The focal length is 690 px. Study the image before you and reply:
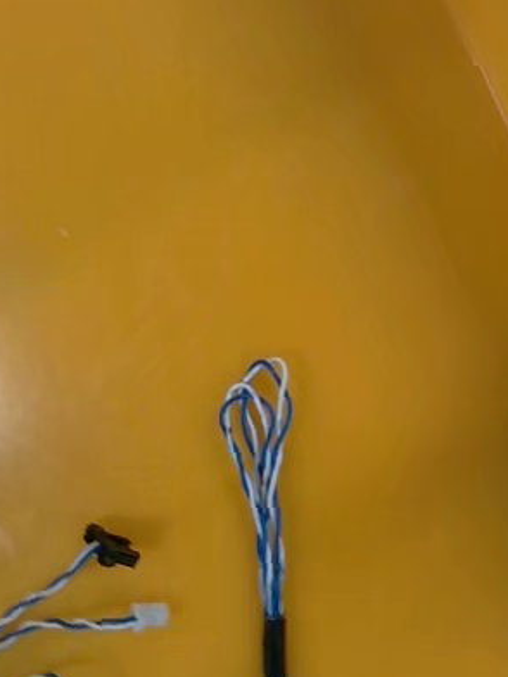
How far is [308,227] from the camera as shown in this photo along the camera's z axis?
0.511ft

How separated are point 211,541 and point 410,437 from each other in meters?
0.05

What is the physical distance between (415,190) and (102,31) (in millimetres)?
77

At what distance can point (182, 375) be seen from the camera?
159 millimetres

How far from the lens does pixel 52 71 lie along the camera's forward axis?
15.6 cm

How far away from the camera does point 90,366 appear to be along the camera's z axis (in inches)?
6.28

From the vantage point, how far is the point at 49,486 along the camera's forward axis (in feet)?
0.53

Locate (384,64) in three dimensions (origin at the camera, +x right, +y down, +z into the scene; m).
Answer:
(0.029, -0.060, 0.153)

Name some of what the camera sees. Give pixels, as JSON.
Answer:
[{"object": "blue-white cable", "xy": [273, 536]}]

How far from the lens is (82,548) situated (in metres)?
0.16

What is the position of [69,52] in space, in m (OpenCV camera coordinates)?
(-0.040, -0.062, 0.156)

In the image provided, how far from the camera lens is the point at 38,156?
6.19 inches

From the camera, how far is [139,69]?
155 millimetres

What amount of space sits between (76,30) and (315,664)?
0.16m
